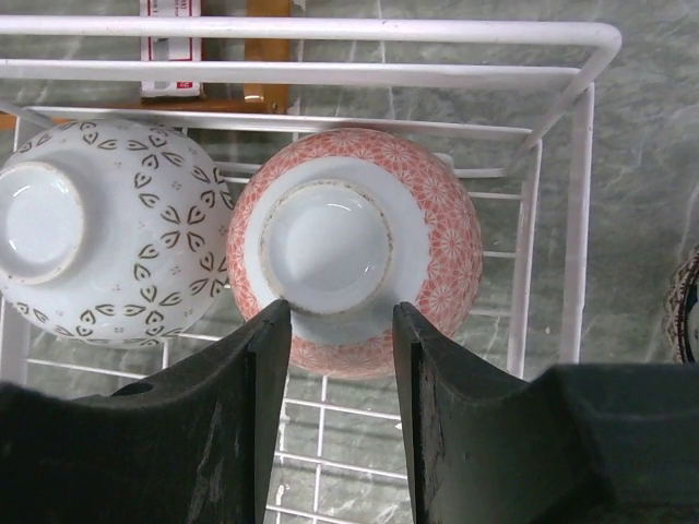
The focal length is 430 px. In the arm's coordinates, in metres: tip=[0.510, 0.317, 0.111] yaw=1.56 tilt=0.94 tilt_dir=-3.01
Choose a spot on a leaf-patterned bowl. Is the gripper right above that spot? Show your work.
Leaf-patterned bowl: pixel (117, 206)
Spot straight below the gripper: (348, 307)
Error right in the picture ~ -0.094 m
Error up in the picture ~ 0.038 m
Picture right, in the arm's axes = (cos(yaw), sin(yaw)) = (cos(1.56), sin(1.56)) = (0.011, 1.000)
Picture up, in the arm's axes = (-sin(yaw), cos(yaw)) = (-1.000, 0.011)
Move = error right * picture right + error up * picture up = -0.094 * (0.011, 1.000) + 0.038 * (-1.000, 0.011) = (-0.039, -0.094) m
Target = tip + move = (0.510, 0.317) + (-0.039, -0.094) = (0.471, 0.223) m
Length of the move = sqrt((-0.039)**2 + (-0.094)**2) = 0.102 m
Lined up (within 0.02 m)? 0.102 >= 0.02, so no
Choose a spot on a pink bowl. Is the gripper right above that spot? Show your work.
Pink bowl: pixel (369, 174)
Spot straight below the gripper: (348, 307)
Error right in the picture ~ 0.006 m
Error up in the picture ~ 0.047 m
Picture right, in the arm's axes = (cos(yaw), sin(yaw)) = (cos(1.56), sin(1.56)) = (0.011, 1.000)
Picture up, in the arm's axes = (-sin(yaw), cos(yaw)) = (-1.000, 0.011)
Move = error right * picture right + error up * picture up = 0.006 * (0.011, 1.000) + 0.047 * (-1.000, 0.011) = (-0.047, 0.007) m
Target = tip + move = (0.510, 0.317) + (-0.047, 0.007) = (0.463, 0.324) m
Length of the move = sqrt((-0.047)**2 + 0.007**2) = 0.048 m
Lined up (within 0.02 m)? 0.048 >= 0.02, so no
